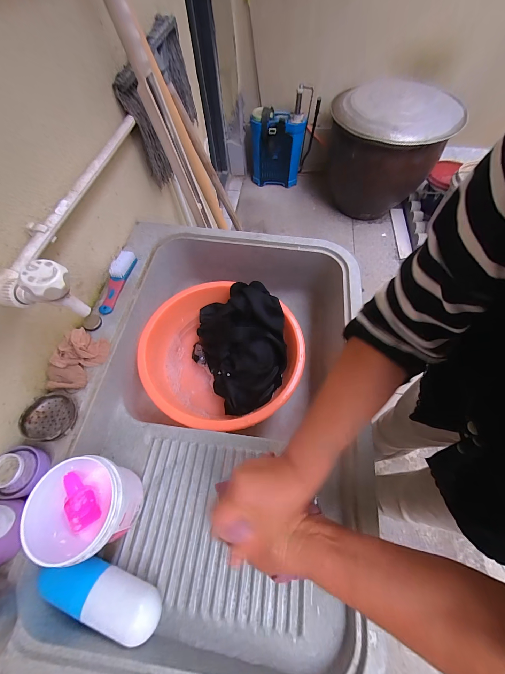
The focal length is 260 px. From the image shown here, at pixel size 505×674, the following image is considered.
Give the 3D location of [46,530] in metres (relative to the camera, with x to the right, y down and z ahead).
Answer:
(-0.291, 0.273, 0.372)

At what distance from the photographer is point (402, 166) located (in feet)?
4.589

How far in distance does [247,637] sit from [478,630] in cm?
29.5

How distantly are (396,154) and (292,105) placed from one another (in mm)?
1389

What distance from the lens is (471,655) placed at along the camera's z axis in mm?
205

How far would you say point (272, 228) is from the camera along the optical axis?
1.861 meters

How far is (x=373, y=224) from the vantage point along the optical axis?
179.4cm

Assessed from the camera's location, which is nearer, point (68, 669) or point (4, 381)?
point (68, 669)

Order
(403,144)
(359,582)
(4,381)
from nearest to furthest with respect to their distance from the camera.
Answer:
(359,582), (4,381), (403,144)

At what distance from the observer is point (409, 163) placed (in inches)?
55.03

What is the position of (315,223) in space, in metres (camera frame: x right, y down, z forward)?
(0.443, -0.796, 1.853)

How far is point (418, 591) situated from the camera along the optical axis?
0.779ft

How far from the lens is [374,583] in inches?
9.82

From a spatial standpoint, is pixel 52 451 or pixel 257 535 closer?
pixel 257 535

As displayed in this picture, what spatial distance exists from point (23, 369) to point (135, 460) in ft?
0.799

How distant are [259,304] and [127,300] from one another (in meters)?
0.289

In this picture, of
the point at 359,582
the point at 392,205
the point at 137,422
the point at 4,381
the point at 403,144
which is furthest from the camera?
the point at 392,205

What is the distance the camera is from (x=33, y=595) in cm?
36.4

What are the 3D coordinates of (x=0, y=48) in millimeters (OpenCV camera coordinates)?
(-346, -397, 362)

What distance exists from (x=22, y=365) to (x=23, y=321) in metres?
0.071

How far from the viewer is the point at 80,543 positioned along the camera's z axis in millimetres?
397

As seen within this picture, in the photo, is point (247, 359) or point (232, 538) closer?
point (232, 538)

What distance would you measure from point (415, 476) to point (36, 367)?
900 mm
